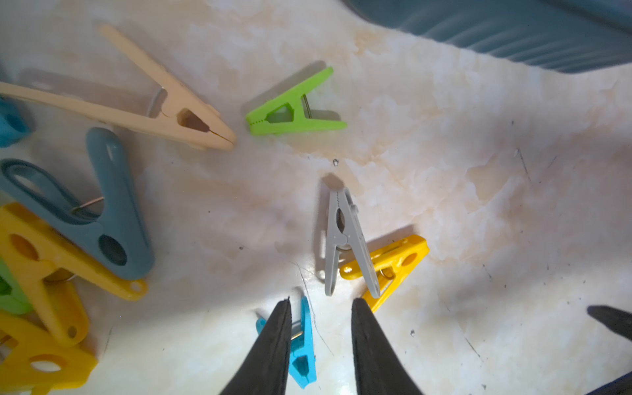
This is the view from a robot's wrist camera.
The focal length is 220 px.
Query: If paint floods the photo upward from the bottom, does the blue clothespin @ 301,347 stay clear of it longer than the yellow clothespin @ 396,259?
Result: no
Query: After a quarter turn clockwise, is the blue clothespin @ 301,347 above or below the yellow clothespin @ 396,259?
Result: above
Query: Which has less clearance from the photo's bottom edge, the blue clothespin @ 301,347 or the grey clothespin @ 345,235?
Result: the blue clothespin
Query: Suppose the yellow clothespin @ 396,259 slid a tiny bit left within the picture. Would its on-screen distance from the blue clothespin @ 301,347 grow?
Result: no
